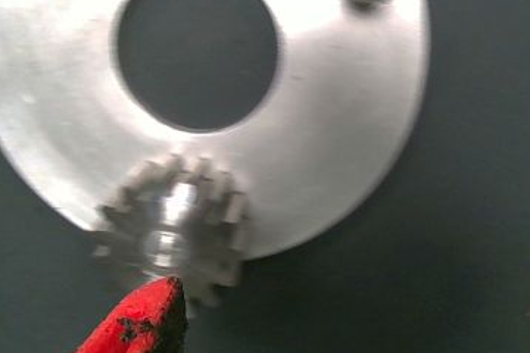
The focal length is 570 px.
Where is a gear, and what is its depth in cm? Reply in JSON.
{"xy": [175, 221], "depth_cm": 15.2}
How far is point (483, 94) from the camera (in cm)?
17.7
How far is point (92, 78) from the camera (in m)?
0.168
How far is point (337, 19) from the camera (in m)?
0.166
